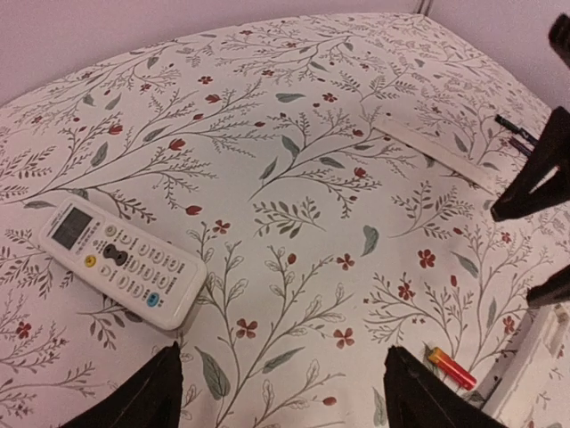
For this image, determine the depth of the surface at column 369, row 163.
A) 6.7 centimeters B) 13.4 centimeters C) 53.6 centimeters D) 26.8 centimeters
D) 26.8 centimeters
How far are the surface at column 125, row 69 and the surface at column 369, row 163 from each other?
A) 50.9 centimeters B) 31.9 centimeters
B) 31.9 centimeters
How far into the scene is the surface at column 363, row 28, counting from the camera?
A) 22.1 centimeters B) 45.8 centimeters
B) 45.8 centimeters
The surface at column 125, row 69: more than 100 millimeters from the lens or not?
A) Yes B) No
A) Yes
